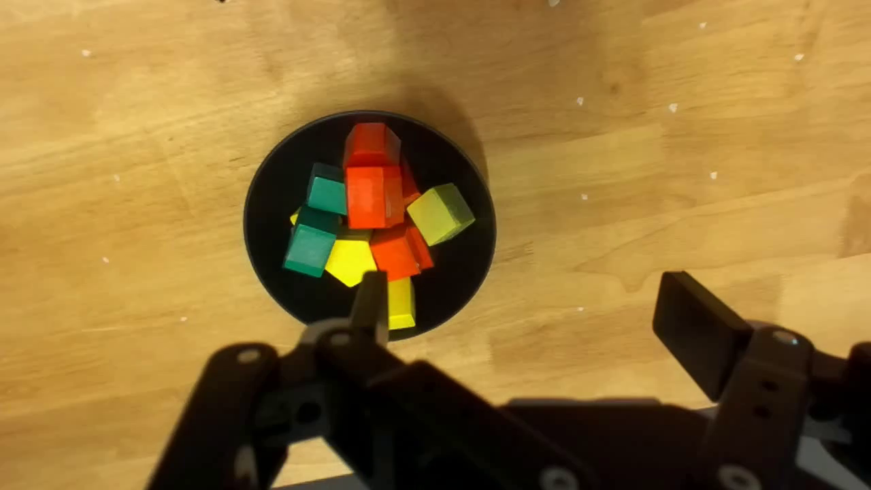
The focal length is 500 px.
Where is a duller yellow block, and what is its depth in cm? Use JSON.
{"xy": [437, 218], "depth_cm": 35.7}
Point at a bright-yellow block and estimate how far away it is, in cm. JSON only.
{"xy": [350, 260], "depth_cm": 36.6}
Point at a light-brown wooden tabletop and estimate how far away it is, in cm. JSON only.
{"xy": [122, 339], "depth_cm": 44.1}
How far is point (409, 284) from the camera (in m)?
0.39
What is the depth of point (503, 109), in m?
0.37
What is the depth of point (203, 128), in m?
0.37
